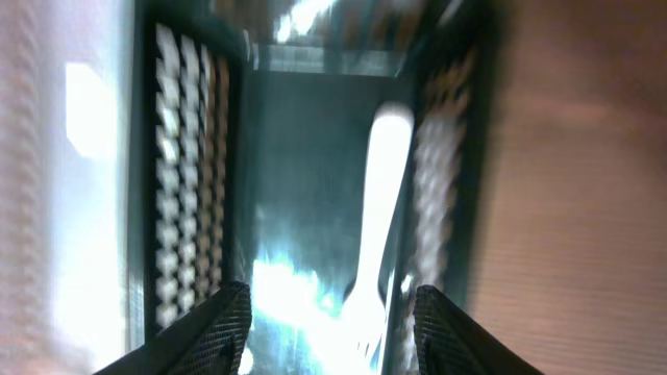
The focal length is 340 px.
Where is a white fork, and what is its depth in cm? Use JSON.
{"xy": [390, 140], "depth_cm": 19.7}
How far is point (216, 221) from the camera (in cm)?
18.6
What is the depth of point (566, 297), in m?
0.205
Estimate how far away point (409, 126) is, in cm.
19.5
